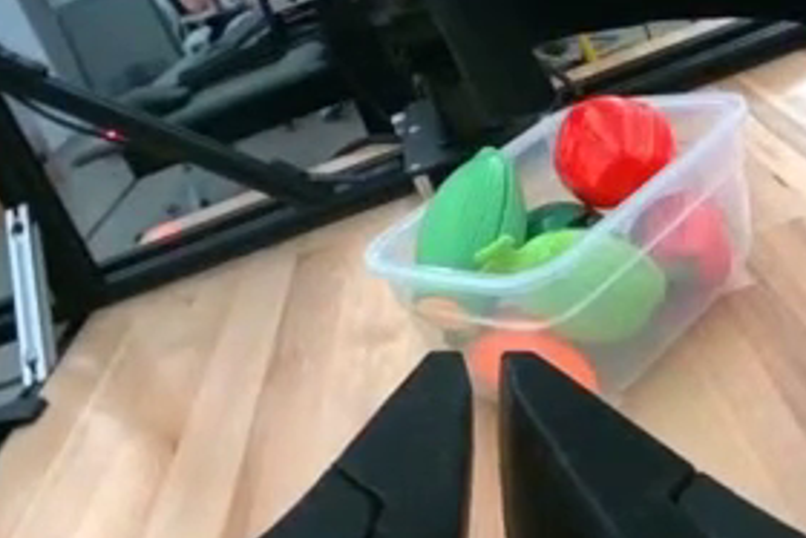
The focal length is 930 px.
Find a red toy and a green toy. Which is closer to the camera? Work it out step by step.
Red toy: pixel (614, 148), depth ≈ 44.3 cm
Green toy: pixel (600, 297), depth ≈ 37.4 cm
Comparison: 37.4 < 44.3
Closer to the camera: green toy
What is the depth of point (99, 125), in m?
0.77
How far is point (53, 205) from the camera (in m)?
0.79
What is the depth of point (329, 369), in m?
0.54
